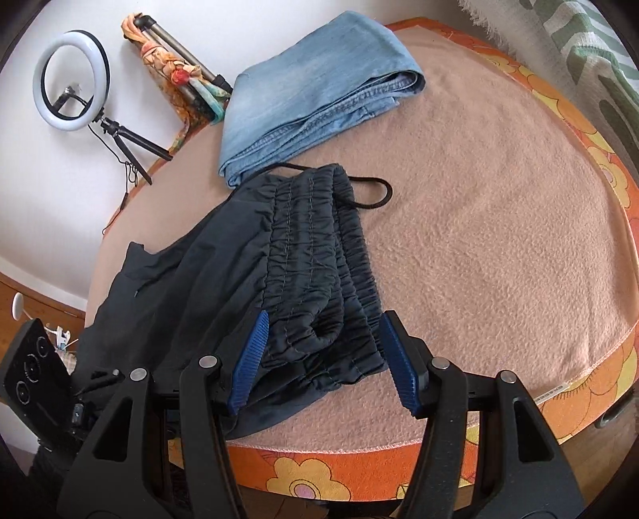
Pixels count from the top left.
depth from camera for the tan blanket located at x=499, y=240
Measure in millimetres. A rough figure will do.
133 mm.
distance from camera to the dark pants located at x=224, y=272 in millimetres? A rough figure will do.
179 mm.
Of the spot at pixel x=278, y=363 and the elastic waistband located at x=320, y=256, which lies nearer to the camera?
The spot at pixel x=278, y=363.
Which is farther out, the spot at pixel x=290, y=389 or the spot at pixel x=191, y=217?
The spot at pixel x=191, y=217.
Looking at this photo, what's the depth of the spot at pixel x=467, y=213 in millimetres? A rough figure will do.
150 mm.
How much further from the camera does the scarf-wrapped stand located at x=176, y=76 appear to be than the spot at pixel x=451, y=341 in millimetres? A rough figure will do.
170 mm.
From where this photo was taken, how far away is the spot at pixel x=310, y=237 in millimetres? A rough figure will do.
160 mm.
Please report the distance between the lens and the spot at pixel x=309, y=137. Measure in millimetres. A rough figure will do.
229 mm.
